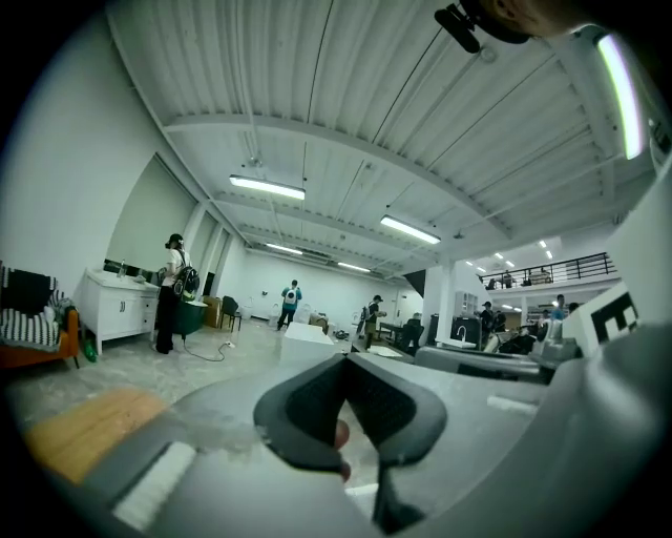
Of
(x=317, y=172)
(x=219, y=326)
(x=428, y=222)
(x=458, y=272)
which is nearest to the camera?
(x=317, y=172)

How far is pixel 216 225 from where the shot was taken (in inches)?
128.13

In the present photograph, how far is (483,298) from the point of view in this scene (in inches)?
153.63

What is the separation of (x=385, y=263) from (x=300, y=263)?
9.076ft

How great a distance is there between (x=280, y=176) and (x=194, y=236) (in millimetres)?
2207

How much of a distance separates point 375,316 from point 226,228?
175.82 inches

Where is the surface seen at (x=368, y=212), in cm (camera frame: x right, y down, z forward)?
(46.6, -106.7, 264.9)

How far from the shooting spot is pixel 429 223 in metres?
2.475

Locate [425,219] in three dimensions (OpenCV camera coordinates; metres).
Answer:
(1.417, -0.920, 2.407)

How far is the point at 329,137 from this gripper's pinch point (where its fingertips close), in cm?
177.0

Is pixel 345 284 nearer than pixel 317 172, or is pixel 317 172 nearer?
pixel 317 172

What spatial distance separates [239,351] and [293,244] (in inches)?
119.14

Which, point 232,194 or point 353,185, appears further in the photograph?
point 232,194

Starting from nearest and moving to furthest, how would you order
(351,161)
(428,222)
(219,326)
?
(351,161)
(428,222)
(219,326)

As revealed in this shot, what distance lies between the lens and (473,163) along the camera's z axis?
46.82 inches

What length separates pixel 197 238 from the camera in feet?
8.900

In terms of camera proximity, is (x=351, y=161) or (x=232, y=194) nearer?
(x=351, y=161)

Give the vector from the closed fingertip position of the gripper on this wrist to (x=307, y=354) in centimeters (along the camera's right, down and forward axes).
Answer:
(-47.9, 106.2, 191.1)

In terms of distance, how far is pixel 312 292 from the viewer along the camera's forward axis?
17.014 ft

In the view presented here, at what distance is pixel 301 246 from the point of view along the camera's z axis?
439.2 centimetres

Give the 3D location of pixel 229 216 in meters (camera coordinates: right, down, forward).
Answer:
(-2.731, -1.388, 3.284)

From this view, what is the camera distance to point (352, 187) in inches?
82.51

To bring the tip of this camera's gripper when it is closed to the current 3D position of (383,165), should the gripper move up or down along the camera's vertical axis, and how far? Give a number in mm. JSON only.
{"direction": "up", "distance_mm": 1167}

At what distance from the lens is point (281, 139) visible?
1430 mm

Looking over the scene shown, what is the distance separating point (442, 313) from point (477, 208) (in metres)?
2.405

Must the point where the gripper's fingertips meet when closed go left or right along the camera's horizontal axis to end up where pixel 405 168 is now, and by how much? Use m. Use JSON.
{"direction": "right", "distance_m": 0.658}

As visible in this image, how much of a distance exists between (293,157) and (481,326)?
14.695ft
